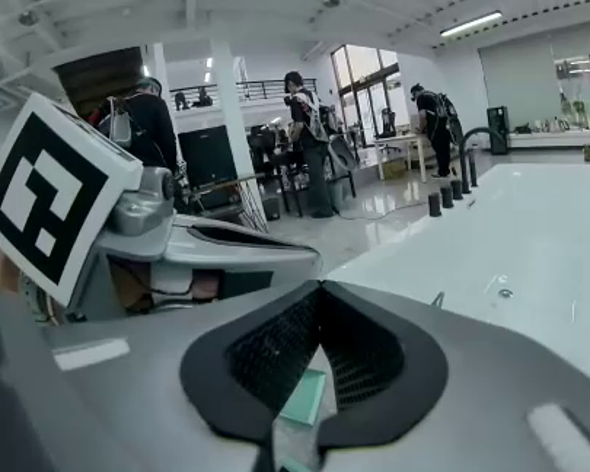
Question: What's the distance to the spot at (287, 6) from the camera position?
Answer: around 1.89 meters

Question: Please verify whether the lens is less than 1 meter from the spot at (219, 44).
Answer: no

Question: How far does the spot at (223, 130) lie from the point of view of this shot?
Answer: around 1.69 meters

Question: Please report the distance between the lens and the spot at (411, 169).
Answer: around 3.84 meters

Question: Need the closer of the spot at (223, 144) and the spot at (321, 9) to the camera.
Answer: the spot at (223, 144)

